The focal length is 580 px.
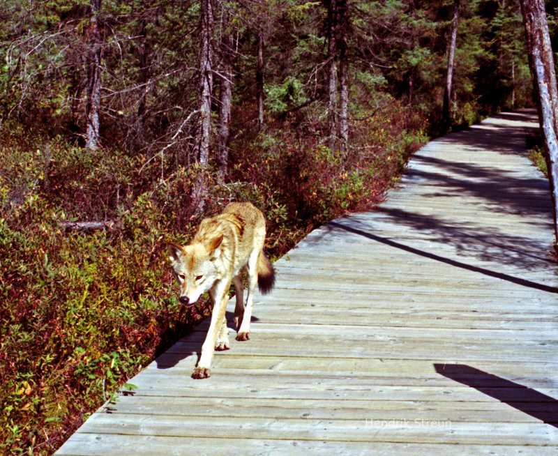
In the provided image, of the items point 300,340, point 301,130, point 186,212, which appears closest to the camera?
point 300,340

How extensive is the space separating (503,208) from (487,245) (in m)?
3.43

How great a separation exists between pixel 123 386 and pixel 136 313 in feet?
6.84

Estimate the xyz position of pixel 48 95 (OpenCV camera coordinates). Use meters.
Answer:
(-6.02, -3.45, 15.09)

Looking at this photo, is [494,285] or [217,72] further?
[217,72]

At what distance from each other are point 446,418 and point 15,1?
60.0ft

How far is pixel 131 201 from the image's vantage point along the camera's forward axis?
9.66 m

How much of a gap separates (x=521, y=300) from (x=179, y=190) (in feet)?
19.3

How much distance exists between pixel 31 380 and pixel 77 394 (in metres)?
0.43

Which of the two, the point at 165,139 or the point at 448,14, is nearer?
the point at 165,139

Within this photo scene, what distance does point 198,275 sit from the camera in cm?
463

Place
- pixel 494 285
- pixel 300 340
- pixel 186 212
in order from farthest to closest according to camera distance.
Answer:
pixel 186 212, pixel 494 285, pixel 300 340

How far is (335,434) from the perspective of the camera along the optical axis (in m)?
3.83

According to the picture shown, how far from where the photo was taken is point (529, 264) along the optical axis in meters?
8.59

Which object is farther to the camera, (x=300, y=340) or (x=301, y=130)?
(x=301, y=130)

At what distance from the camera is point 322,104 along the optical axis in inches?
707

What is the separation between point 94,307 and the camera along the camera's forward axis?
6391 millimetres

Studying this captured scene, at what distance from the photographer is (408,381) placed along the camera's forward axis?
15.3 feet

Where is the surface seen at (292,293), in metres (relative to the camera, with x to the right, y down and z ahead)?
(0.17, 0.80, 7.10)

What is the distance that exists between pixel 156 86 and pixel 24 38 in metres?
3.18

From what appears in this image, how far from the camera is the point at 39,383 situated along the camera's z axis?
5602 mm

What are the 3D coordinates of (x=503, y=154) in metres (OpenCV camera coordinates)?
(8.51, -2.78, 21.84)

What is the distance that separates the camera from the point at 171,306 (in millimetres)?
6352
